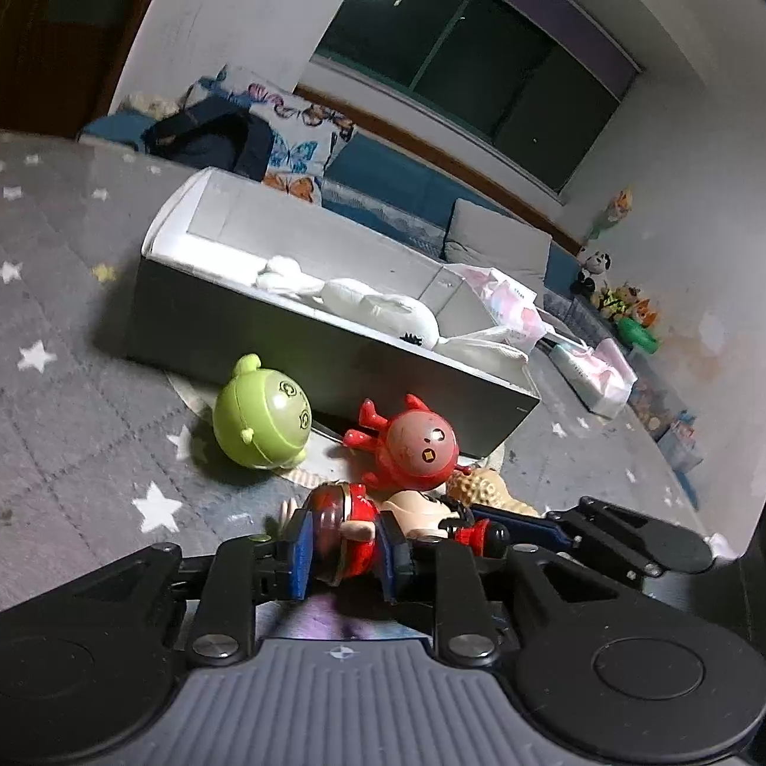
Input: Turn this picture upside down. Is the red round toy located at [414, 445] then on the right or left of the green round toy located at [263, 410]?
Output: left
Input: Measuring horizontal pixel position from the image's left edge, is the red round toy located at [414, 445] nearer to that edge than the green round toy located at [263, 410]?
Output: no
